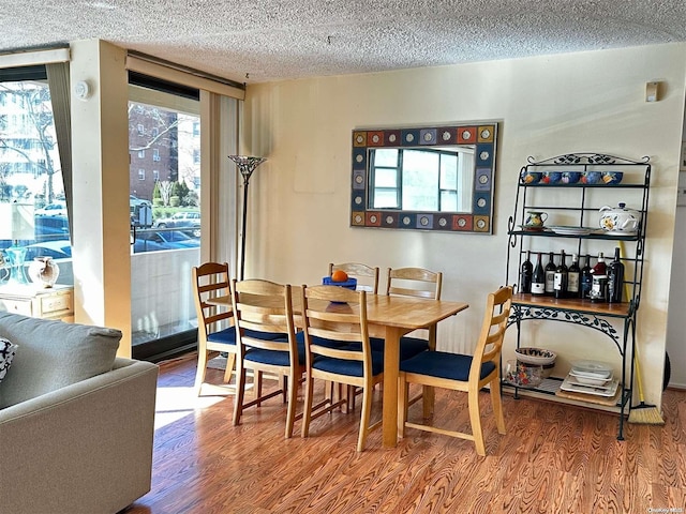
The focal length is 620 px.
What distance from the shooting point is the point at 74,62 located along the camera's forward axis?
13.3 ft

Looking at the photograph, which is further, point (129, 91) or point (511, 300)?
point (129, 91)

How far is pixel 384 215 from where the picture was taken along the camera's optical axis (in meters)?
4.78

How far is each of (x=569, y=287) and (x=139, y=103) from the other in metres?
3.35

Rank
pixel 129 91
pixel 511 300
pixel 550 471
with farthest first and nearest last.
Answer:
pixel 129 91, pixel 511 300, pixel 550 471

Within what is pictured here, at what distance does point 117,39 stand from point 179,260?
1876mm

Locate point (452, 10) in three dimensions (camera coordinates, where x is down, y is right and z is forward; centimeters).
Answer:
(-127, 57, 319)

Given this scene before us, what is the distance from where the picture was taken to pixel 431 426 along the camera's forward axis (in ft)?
12.0

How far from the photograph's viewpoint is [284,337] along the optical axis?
13.0 ft

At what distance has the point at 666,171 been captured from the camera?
384 centimetres

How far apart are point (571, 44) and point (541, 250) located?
4.41 feet

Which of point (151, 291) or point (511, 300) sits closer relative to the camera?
point (511, 300)

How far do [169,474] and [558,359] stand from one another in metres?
2.69

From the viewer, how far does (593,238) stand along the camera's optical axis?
3.86 metres

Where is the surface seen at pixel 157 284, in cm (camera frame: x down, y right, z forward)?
(22, -149, 496)

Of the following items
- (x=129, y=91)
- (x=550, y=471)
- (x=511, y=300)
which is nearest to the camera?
(x=550, y=471)

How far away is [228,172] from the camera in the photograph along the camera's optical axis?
5312 millimetres

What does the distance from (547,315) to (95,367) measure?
113 inches

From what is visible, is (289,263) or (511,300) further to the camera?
(289,263)

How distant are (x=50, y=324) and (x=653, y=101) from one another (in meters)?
3.62

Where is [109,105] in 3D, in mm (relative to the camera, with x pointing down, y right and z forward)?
(-994, -1528, 4055)

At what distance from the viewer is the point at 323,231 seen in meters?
5.06

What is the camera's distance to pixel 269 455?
10.7 feet
